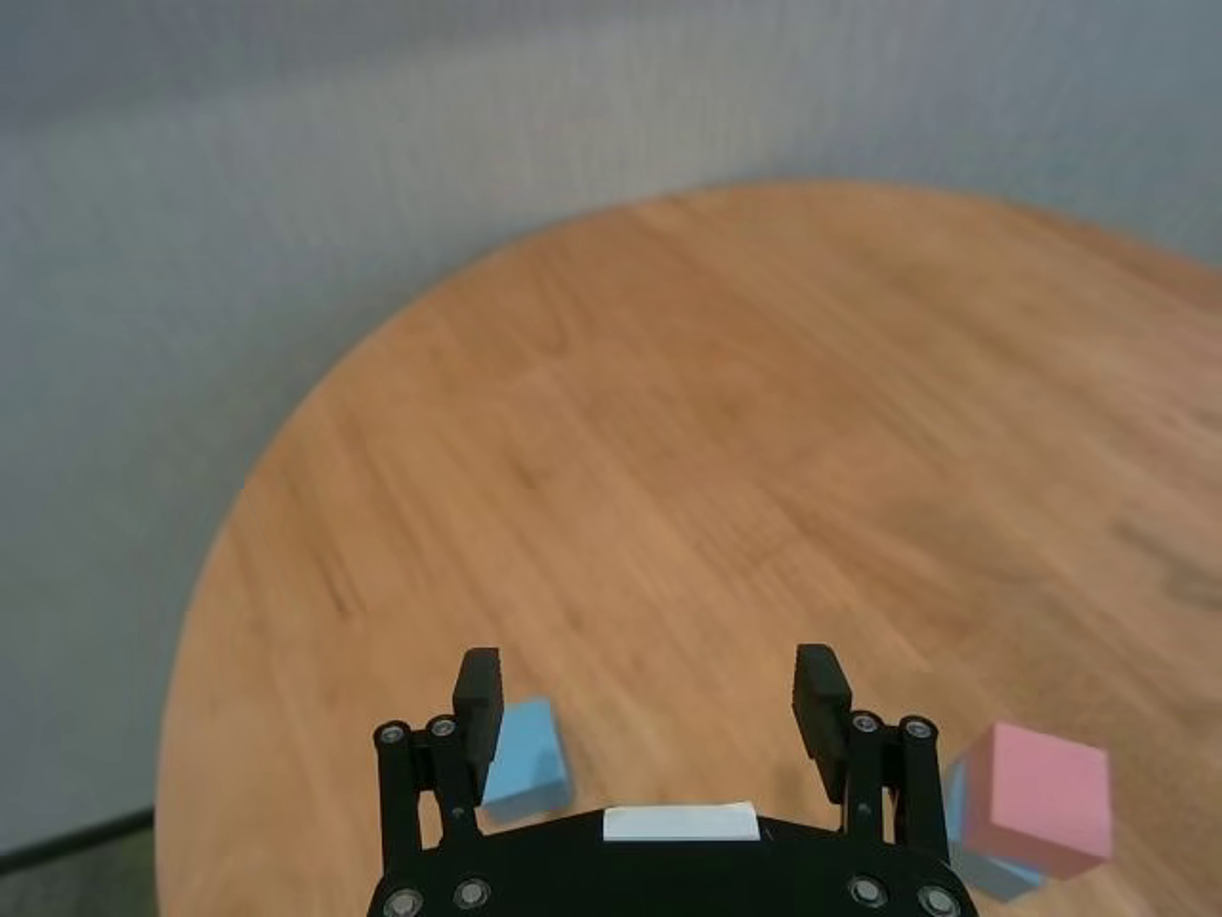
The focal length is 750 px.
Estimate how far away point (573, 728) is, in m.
0.29
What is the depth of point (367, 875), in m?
0.26
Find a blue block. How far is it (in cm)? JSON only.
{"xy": [527, 774], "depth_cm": 25.1}
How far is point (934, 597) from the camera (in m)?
0.31
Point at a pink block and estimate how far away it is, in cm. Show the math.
Position in the image: (1037, 788)
Opposite edges: (1022, 861), (1056, 738)
Size in the image = sqrt((1056 - 1022)^2 + (861 - 738)^2) = 128 px
Physical size: about 3.7 cm
Distance from the camera = focal length * physical size / size in the image = 750 * 3.7 / 128 = 21.7 cm
